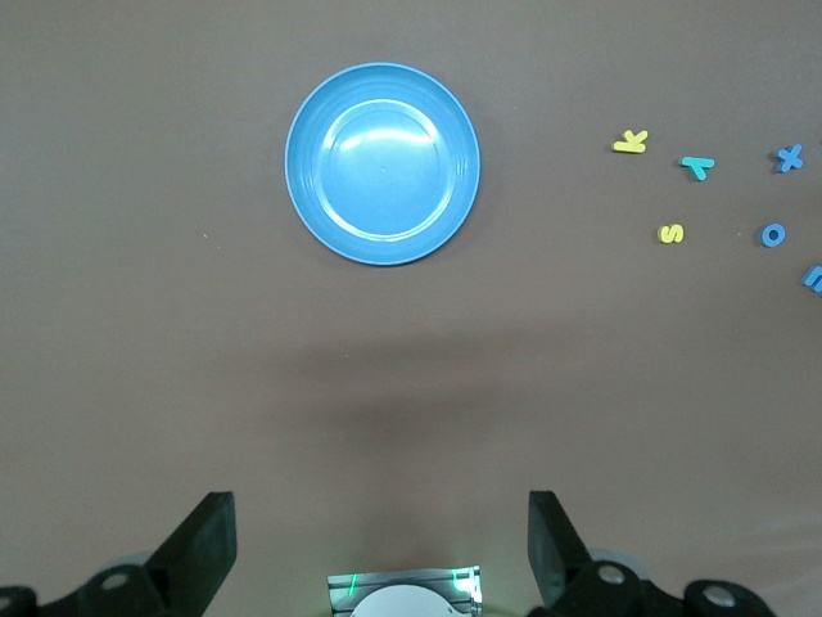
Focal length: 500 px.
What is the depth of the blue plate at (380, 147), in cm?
49.0
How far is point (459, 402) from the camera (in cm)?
57.4
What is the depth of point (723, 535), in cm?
61.5
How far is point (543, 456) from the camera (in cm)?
59.0
